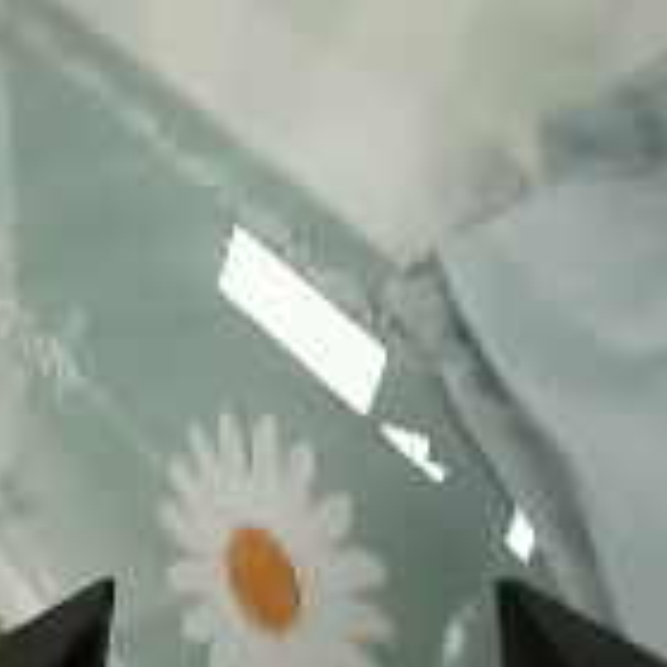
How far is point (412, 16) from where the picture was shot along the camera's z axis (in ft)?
0.899

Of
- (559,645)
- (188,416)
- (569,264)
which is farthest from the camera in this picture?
(188,416)

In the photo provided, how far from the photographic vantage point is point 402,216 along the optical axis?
0.289 meters

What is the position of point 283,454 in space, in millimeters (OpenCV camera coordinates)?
(-16, 39, 347)

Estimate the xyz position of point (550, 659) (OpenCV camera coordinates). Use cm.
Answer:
(3.3, 5.0, 16.5)

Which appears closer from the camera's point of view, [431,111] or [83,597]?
[83,597]

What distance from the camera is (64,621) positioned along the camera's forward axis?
0.168 meters

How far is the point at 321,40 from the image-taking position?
0.980 ft

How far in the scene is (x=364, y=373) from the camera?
312mm

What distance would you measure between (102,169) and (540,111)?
0.629ft

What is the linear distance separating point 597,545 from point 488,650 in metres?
0.057

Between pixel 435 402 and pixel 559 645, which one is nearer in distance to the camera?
pixel 559 645

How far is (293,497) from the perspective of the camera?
0.347 meters

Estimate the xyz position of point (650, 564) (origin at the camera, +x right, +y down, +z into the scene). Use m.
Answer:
(0.072, 0.052, 0.247)

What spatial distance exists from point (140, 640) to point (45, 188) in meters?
0.188

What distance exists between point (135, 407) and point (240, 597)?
0.272 ft

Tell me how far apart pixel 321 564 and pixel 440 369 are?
90mm

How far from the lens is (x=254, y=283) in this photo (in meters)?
0.341

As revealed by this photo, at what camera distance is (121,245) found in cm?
39.3

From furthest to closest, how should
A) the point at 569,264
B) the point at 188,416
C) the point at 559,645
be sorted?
the point at 188,416, the point at 569,264, the point at 559,645

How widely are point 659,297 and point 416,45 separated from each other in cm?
8.9

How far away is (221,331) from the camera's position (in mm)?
359

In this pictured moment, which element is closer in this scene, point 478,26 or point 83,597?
point 83,597
